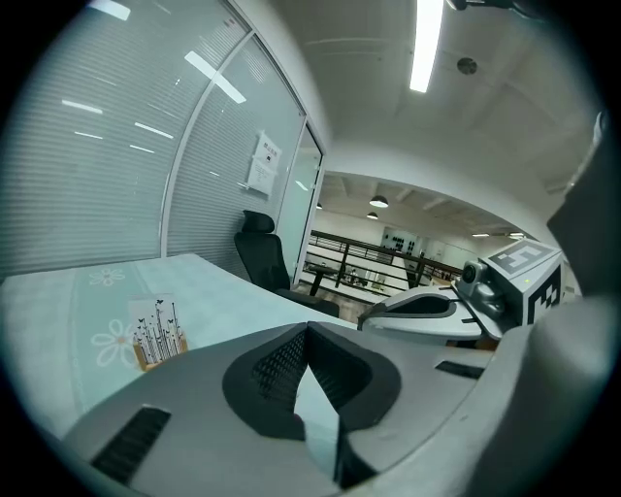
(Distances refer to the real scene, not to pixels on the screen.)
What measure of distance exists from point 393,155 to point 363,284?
2.525m

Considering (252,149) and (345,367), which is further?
(252,149)

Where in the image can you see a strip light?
[424, 44]

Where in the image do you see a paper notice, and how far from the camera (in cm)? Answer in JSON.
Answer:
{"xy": [264, 159], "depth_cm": 110.2}

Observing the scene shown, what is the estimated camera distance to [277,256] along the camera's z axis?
125.9cm

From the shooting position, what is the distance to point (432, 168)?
6.338 feet

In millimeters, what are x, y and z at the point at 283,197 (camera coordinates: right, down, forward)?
(-296, -564, 1559)

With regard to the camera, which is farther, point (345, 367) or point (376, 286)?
point (376, 286)

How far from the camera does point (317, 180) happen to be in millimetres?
2404

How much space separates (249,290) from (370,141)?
3030mm

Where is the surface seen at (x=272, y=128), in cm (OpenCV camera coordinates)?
(-33.5, -104.8, 104.8)

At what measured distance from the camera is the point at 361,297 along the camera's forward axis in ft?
8.047

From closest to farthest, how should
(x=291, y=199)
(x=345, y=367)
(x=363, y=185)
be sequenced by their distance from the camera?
1. (x=345, y=367)
2. (x=291, y=199)
3. (x=363, y=185)

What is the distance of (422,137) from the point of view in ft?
6.270

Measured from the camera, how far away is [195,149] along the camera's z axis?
0.582 meters

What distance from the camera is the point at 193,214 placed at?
0.709 metres

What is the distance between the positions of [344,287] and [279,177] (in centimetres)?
219.2

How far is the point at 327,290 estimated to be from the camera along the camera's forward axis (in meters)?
2.601

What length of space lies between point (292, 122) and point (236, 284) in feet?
5.385
